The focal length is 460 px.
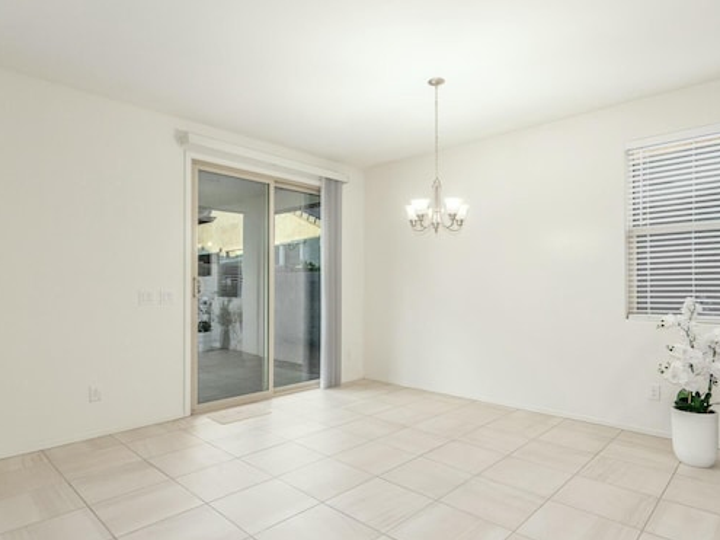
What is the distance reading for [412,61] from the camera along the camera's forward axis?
3.10 metres

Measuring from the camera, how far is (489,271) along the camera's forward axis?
4.58 m

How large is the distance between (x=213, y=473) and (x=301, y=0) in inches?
112

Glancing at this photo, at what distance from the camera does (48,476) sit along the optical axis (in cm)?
284

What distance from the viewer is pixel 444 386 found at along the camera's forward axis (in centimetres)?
493

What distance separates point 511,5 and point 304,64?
1367mm

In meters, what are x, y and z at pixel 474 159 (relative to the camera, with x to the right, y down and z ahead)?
(1.19, -1.14, 4.73)

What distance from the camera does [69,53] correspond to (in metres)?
2.99

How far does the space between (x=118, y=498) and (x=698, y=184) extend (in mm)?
4512

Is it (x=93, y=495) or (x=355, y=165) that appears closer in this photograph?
(x=93, y=495)

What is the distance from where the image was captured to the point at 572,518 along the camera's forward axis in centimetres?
231

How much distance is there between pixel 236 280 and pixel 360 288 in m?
1.71

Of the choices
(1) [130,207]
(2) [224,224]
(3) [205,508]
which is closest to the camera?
(3) [205,508]

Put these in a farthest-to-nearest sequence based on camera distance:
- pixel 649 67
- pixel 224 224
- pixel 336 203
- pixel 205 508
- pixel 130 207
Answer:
pixel 336 203
pixel 224 224
pixel 130 207
pixel 649 67
pixel 205 508

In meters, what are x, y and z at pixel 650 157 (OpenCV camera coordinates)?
(2.36, -0.91, 3.69)

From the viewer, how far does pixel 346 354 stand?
563 cm

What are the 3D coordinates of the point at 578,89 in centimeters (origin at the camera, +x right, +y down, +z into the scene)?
(167, -138, 350)

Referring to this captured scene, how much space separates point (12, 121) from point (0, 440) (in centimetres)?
220

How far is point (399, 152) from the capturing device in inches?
202

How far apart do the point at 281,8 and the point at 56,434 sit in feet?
10.9

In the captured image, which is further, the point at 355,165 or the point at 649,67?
the point at 355,165

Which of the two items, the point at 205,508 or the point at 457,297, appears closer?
the point at 205,508

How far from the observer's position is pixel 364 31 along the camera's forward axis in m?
2.74
